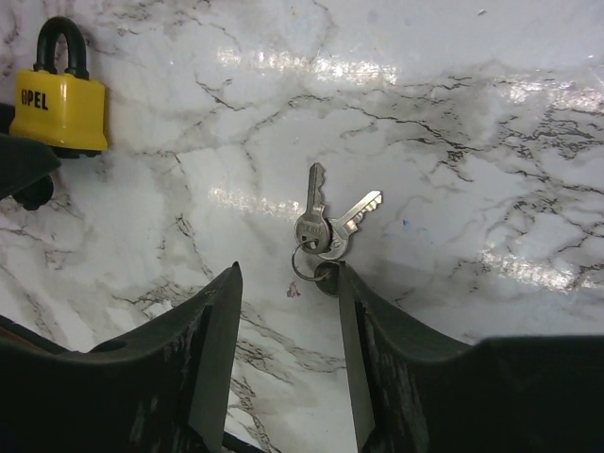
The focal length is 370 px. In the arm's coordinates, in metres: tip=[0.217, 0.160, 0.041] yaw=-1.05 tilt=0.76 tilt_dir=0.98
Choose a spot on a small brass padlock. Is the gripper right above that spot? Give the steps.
Small brass padlock: pixel (59, 108)
Spot straight below the gripper: (314, 259)
Gap right in the picture ≈ -0.117 m
Gap up in the picture ≈ 0.072 m
Picture right, in the arm's axes = (cos(yaw), sin(yaw)) = (cos(-1.05), sin(-1.05)) = (0.498, -0.867)
Picture up, in the arm's axes = (-sin(yaw), cos(yaw)) = (0.867, 0.498)
Move = gap right × picture right + gap up × picture up = -0.117 × (0.498, -0.867) + 0.072 × (0.867, 0.498) = (0.004, 0.137) m
Target = tip + move = (0.217, 0.160) + (0.004, 0.137) = (0.221, 0.297) m
Distance to move = √(0.004² + 0.137²) = 0.137 m
Lined up (within 0.02 m)? 0.137 ≥ 0.02, so no
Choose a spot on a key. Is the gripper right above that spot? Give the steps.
Key: pixel (311, 226)
Spot straight below the gripper: (314, 259)
Gap right in the picture ≈ -0.001 m
Gap up in the picture ≈ 0.016 m
Picture right, in the arm's axes = (cos(yaw), sin(yaw)) = (cos(-1.05), sin(-1.05)) = (0.498, -0.867)
Picture up, in the arm's axes = (-sin(yaw), cos(yaw)) = (0.867, 0.498)
Move = gap right × picture right + gap up × picture up = -0.001 × (0.498, -0.867) + 0.016 × (0.867, 0.498) = (0.013, 0.009) m
Target = tip + move = (0.217, 0.160) + (0.013, 0.009) = (0.230, 0.169) m
Distance to move = √(0.013² + 0.009²) = 0.016 m
Lined up (within 0.02 m)? 0.016 < 0.02, so yes
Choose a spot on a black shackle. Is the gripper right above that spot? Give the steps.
Black shackle: pixel (58, 25)
Spot straight below the gripper: (314, 259)
Gap right in the picture ≈ -0.126 m
Gap up in the picture ≈ 0.112 m
Picture right, in the arm's axes = (cos(yaw), sin(yaw)) = (cos(-1.05), sin(-1.05)) = (0.498, -0.867)
Picture up, in the arm's axes = (-sin(yaw), cos(yaw)) = (0.867, 0.498)
Move = gap right × picture right + gap up × picture up = -0.126 × (0.498, -0.867) + 0.112 × (0.867, 0.498) = (0.034, 0.165) m
Target = tip + move = (0.217, 0.160) + (0.034, 0.165) = (0.251, 0.325) m
Distance to move = √(0.034² + 0.165²) = 0.168 m
Lined up (within 0.02 m)? 0.168 ≥ 0.02, so no
